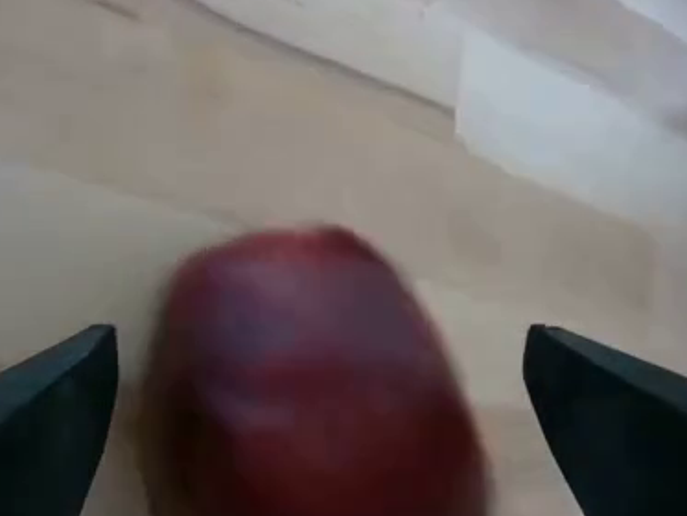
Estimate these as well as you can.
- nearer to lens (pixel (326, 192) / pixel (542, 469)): Pixel (326, 192)
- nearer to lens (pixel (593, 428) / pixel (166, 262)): Pixel (593, 428)
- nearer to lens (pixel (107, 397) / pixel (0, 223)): Pixel (107, 397)
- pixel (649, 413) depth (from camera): 8.2cm
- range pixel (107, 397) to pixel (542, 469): 15.0cm
